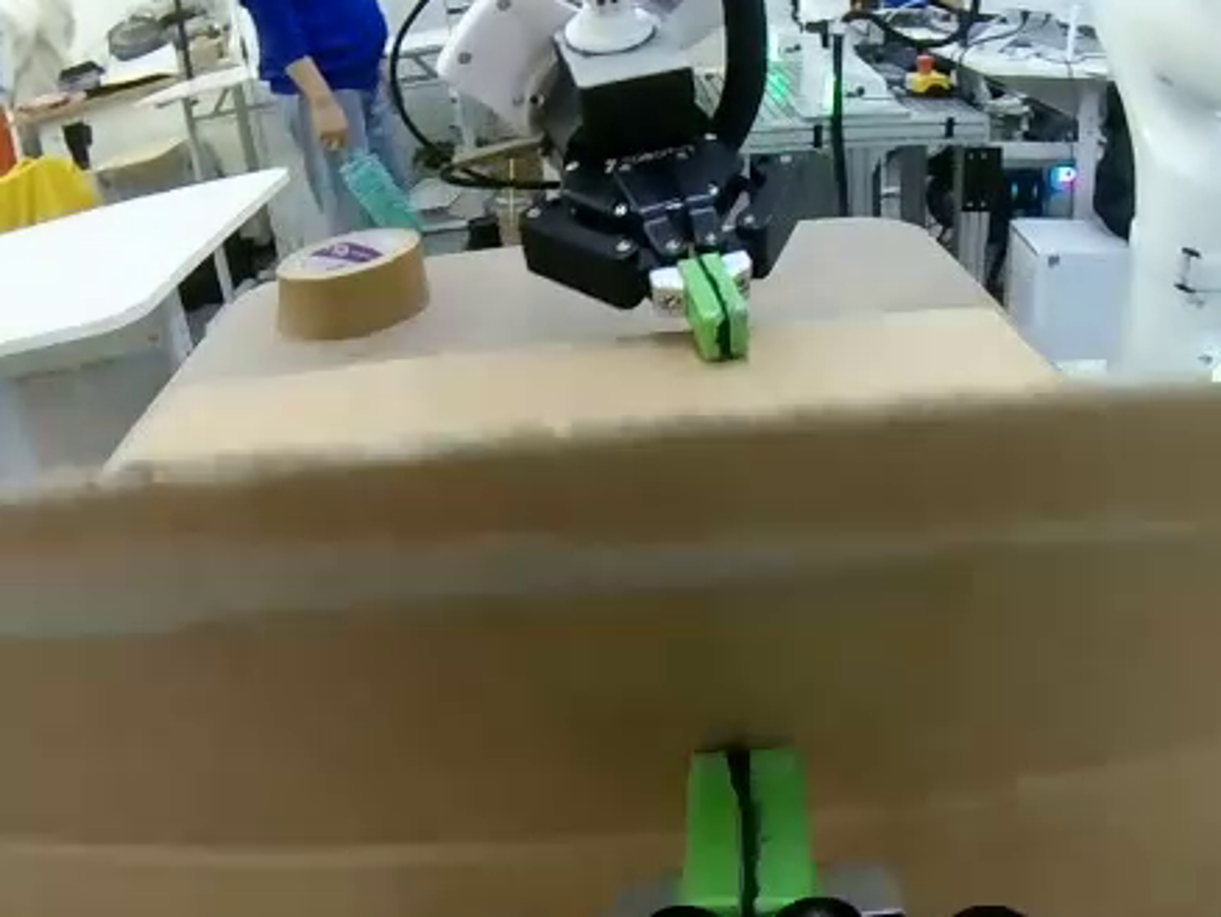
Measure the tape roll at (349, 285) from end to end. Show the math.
Actual size ≈ 11.1 cm
Opposite edges: (280, 300), (425, 271)
Size in pixels = √((425 − 280)² + (300 − 271)²) = 148 px
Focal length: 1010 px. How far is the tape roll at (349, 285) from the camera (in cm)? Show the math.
Depth = focal length × actual size ÷ size in pixels = 1010 × 11.1 ÷ 148 = 75.8 cm
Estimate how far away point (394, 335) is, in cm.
70.7
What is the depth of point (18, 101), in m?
3.489
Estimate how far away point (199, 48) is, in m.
3.536
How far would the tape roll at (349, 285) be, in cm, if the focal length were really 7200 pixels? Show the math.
Depth = focal length × actual size ÷ size in pixels = 7200 × 11.1 ÷ 148 = 540.0 cm
